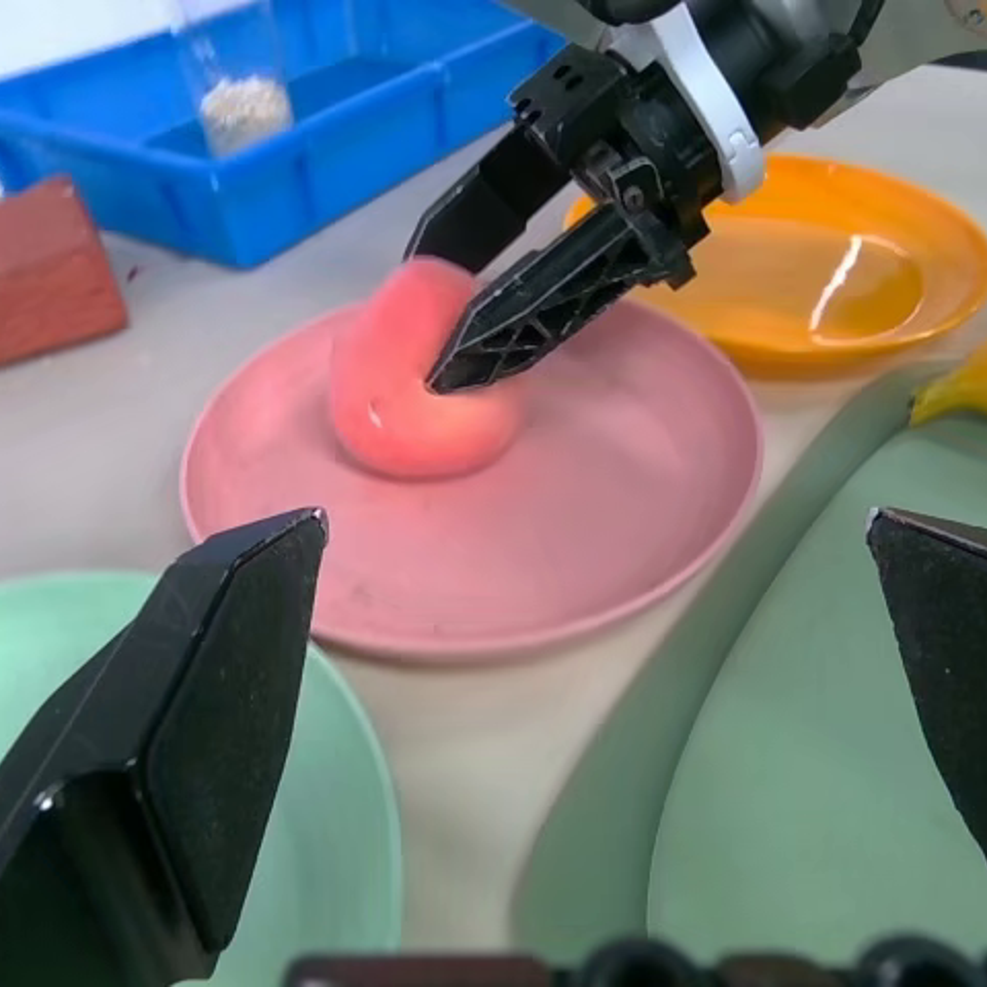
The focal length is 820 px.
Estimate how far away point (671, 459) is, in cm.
28.5
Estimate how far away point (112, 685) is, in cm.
6.5
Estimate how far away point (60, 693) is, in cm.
6.5
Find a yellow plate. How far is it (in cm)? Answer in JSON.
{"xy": [842, 266], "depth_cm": 39.4}
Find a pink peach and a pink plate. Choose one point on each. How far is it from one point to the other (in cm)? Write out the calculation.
Pink peach: pixel (412, 373), depth ≈ 26.8 cm
Pink plate: pixel (656, 506), depth ≈ 26.7 cm
Offset in the image plane ≈ 9.1 cm
Depth offset = 26.8 - 26.7 = 0.1 cm
Distance = √(offset in the image plane² + depth offset²) = √(9.1² + 0.1²) = 9.1 cm
